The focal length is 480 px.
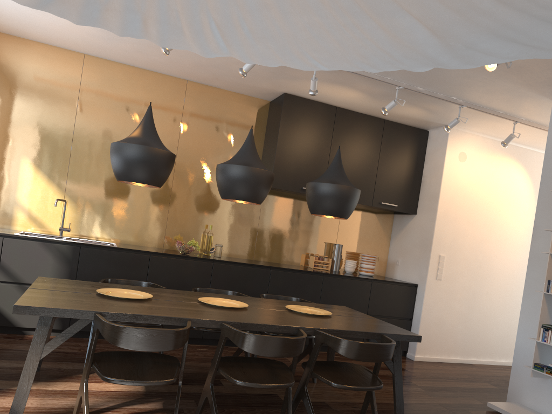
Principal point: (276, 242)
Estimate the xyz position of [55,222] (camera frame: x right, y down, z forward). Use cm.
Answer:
(-228, -21, 494)

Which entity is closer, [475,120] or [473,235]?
[475,120]

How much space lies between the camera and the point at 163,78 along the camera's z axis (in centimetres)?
522

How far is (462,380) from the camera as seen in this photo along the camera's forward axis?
16.4 feet

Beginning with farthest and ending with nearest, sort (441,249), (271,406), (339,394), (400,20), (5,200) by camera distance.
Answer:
(441,249) → (5,200) → (339,394) → (271,406) → (400,20)

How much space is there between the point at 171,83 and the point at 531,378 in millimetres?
4610

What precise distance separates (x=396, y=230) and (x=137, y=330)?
461 cm

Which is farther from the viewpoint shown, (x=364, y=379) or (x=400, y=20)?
(x=364, y=379)

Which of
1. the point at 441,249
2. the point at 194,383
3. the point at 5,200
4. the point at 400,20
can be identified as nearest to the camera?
the point at 400,20

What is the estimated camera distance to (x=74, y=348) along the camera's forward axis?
4102mm

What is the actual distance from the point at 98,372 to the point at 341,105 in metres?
4.09

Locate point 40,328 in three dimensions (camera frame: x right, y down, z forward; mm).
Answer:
(-1230, 444, 2486)

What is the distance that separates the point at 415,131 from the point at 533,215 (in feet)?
6.27

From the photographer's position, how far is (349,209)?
3482mm

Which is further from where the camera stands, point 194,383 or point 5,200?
point 5,200

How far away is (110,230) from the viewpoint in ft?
16.8

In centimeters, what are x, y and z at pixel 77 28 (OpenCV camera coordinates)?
(-177, -192, 426)

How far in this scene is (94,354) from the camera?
2501 mm

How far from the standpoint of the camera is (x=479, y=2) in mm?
445

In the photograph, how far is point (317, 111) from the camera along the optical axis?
537 centimetres

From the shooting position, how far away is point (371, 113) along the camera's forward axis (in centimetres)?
556

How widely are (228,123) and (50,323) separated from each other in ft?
11.7

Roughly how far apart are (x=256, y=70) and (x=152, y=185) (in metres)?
2.20
